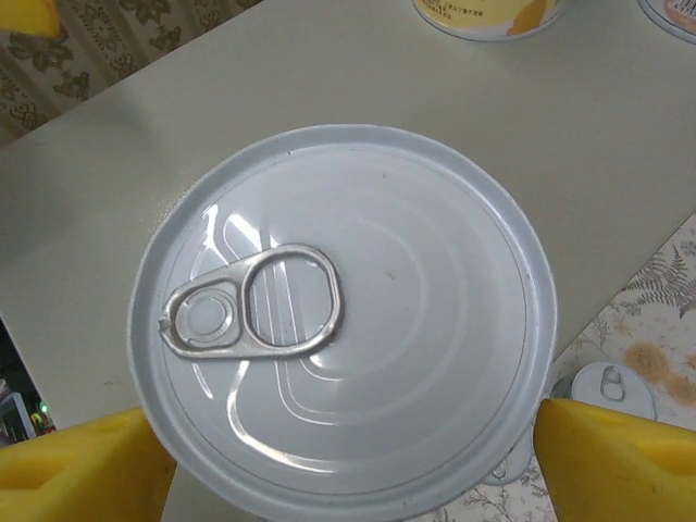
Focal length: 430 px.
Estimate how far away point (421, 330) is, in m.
0.078
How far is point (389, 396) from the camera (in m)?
0.074
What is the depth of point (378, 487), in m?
0.069
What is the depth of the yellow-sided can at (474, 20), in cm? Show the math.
Physical size ~ 5.7 cm
Endpoints: (426, 20), (552, 20)
Size in the image = 552 - 426 = 126 px
Distance = focal length * physical size / size in the image = 430 * 5.7 / 126 = 19.5 cm
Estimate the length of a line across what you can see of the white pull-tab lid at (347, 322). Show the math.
Physical size ~ 7.9 cm
Endpoints: (129, 322), (556, 322)
Size in the image = 556 - 129 = 427 px
